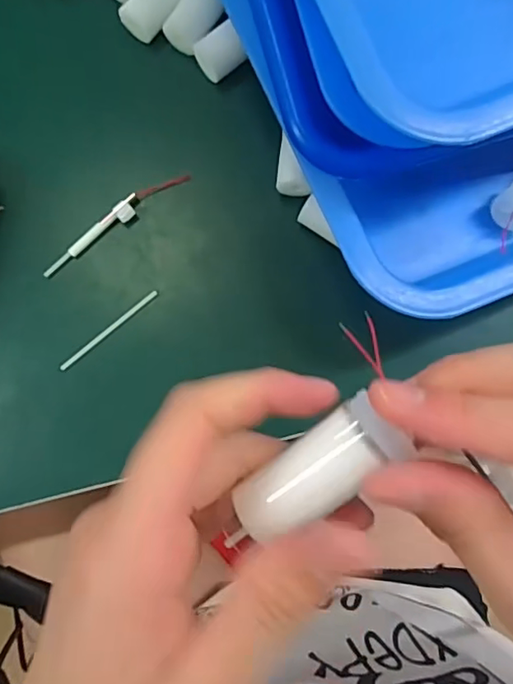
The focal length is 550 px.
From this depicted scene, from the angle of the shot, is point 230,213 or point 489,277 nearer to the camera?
point 489,277

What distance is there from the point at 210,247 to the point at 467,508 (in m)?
0.183

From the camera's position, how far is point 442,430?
0.130 meters

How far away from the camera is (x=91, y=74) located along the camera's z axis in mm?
298

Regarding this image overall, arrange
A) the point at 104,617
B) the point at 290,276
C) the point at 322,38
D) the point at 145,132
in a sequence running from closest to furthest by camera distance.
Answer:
the point at 104,617 < the point at 322,38 < the point at 290,276 < the point at 145,132

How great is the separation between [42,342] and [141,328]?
5.1 centimetres

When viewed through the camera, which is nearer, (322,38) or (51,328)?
(322,38)

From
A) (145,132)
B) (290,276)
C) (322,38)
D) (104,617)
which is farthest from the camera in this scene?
(145,132)

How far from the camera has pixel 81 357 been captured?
0.897 feet

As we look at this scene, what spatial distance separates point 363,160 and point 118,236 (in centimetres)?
12.7

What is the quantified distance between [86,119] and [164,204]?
0.223 feet

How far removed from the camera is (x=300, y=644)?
35.4 centimetres

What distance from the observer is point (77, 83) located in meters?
0.298

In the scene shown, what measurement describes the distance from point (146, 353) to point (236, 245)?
7.0cm

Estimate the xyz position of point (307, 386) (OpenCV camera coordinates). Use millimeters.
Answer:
(14, 12, 153)

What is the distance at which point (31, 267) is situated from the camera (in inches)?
10.97

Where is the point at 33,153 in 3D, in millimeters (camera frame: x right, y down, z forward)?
(-120, -101, 291)

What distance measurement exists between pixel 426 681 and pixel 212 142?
321 mm

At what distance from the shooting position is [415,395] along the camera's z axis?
134 mm

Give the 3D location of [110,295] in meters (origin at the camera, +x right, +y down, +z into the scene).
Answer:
(-0.074, -0.024, 0.277)

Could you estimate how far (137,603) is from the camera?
12.3 cm

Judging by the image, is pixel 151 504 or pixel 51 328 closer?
pixel 151 504

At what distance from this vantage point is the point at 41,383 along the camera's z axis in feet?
0.901
